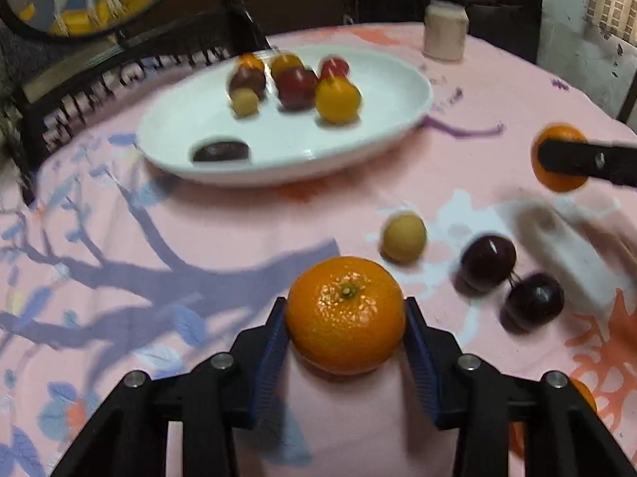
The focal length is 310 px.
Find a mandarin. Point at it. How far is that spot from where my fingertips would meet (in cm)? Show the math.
Where the fingertips would meet: at (344, 305), depth ≈ 13.1 cm
Mandarin: at (346, 328), depth ≈ 9.4 cm
Forward = object depth - fingertip depth = 9.4 - 13.1 = -3.7 cm
Right of the fingertips ≈ 0.1 cm
Down from the fingertips ≈ -0.2 cm
Total distance = sqrt(forward^2 + right^2 + down^2) = sqrt((-3.7)^2 + 0.1^2 + (-0.2)^2) = 3.7 cm
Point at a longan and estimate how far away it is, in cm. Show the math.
Pixel: (404, 238)
Edge pixels: (403, 211), (403, 266)
Apparent size = 266 - 211 = 55 px
True size ≈ 2.8 cm
Distance from the camera = focal length * true size / apparent size = 310 * 2.8 / 55 = 15.8 cm
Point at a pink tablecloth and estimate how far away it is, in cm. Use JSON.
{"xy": [196, 229], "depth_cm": 17.3}
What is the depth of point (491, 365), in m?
0.07
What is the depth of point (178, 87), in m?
0.26
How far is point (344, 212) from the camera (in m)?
0.18
